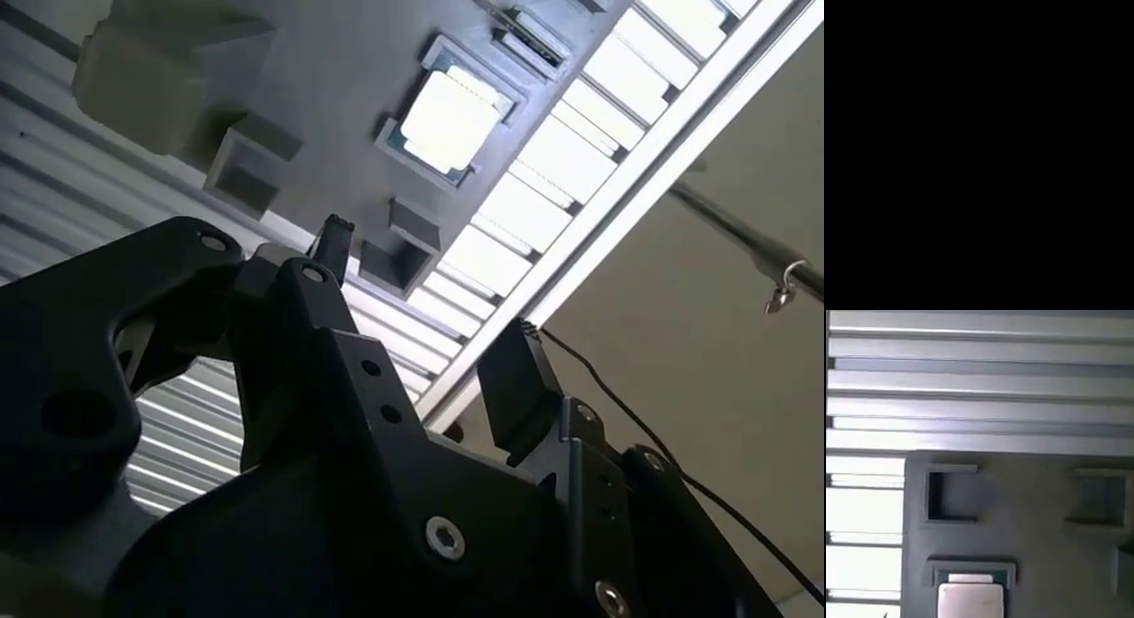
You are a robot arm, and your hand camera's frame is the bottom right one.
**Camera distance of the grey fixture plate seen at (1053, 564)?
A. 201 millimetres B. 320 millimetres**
B

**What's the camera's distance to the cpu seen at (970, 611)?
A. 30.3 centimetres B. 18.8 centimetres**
A

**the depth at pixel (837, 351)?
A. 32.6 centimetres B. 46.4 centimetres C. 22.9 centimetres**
A

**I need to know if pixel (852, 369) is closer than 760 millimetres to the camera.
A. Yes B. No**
A

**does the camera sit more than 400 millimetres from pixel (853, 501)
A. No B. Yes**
A

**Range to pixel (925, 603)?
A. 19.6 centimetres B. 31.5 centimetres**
B

